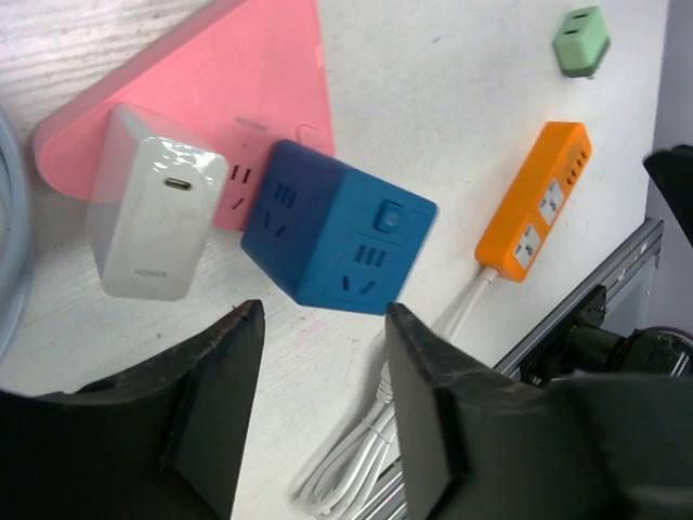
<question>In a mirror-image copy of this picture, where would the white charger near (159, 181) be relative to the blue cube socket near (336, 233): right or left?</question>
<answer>right</answer>
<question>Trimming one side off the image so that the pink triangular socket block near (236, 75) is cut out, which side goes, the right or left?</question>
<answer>left</answer>
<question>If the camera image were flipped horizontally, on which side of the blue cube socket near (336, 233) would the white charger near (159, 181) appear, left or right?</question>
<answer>right</answer>
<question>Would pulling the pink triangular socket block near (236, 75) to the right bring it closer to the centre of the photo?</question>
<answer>yes</answer>
